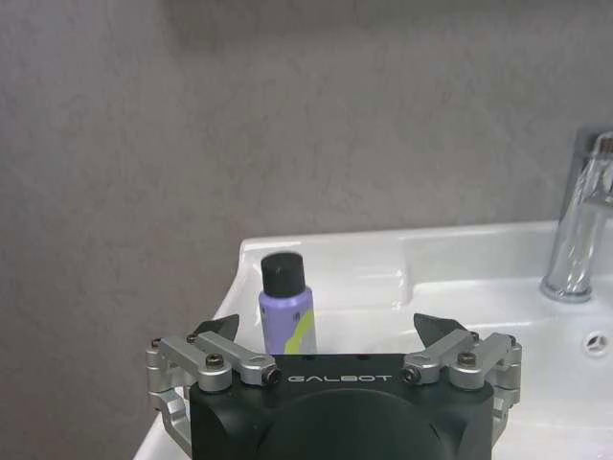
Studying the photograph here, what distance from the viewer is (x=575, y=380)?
40.1cm

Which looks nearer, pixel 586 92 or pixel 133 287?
pixel 586 92

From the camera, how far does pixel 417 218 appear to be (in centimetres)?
49.1

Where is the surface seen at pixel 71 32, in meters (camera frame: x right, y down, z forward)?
(-0.282, -0.242, 0.448)

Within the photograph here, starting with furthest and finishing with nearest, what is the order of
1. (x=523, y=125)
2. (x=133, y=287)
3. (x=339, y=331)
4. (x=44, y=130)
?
(x=133, y=287), (x=44, y=130), (x=523, y=125), (x=339, y=331)

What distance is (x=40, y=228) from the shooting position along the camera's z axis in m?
0.540

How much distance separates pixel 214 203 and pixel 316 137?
16.2 cm

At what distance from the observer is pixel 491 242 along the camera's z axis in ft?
1.543

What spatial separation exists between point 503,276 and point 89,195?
56.0 centimetres

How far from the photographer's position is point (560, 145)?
45.0 cm

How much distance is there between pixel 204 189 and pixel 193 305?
18.0cm

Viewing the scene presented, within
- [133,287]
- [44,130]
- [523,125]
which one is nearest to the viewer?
[523,125]

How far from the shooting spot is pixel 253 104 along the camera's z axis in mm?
459

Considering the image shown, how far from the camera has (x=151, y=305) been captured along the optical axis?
56.9 centimetres

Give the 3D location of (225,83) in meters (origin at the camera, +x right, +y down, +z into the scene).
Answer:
(-0.099, -0.181, 0.452)

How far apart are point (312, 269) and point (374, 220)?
10.3cm

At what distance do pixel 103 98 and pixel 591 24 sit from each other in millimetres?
569

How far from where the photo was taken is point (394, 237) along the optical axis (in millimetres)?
482

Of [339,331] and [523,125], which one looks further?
[523,125]

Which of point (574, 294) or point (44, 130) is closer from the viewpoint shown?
point (574, 294)

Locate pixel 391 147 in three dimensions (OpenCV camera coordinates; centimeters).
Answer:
(10.3, -10.7, 46.4)

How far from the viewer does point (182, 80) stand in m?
0.455

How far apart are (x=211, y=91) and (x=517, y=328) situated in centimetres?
44.1
